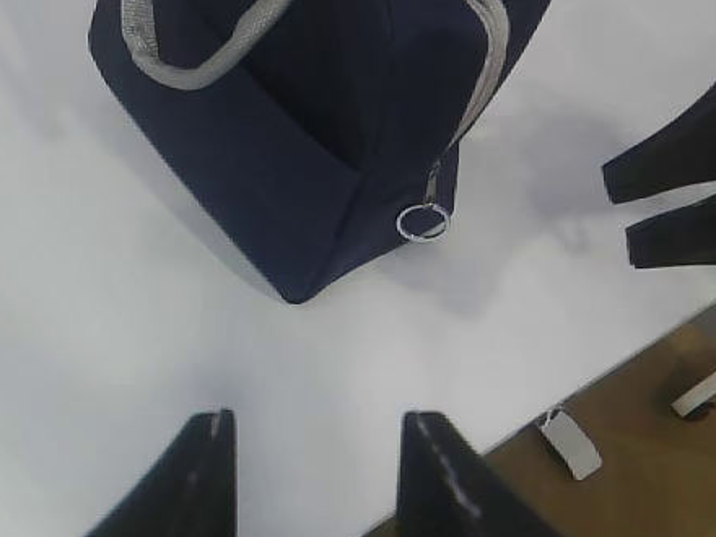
Input: Estimate the distance from the camera to the spot at (362, 495).
A: 42.5 centimetres B: 177.9 centimetres C: 86.9 centimetres D: 20.7 centimetres
Output: A
Input: Work out how far the spot at (355, 352) is from the camera's viewpoint.
A: 26.4 centimetres B: 47.2 centimetres
Output: B
Input: What depth would a depth sensor at the camera report for the spot at (306, 407)?
A: 20.9 centimetres B: 44.5 centimetres
Output: B
Input: Is the spot at (707, 362) farther from the camera than the spot at (189, 388)?
A: No B: Yes
Output: B
Input: Compared to the spot at (458, 2), how much farther from the lens is the spot at (362, 397)?
A: 18.5 centimetres B: 6.8 centimetres C: 11.2 centimetres
Output: C
Input: In three-dimensional space, how far apart are the spot at (306, 407) and the spot at (362, 495)?
A: 2.6 centimetres B: 5.6 centimetres C: 11.8 centimetres D: 1.2 centimetres
Output: B
Input: Give an estimate of the distance between the spot at (355, 352) and the spot at (189, 388).
A: 34.2 centimetres B: 18.5 centimetres C: 5.4 centimetres D: 10.0 centimetres
Output: D
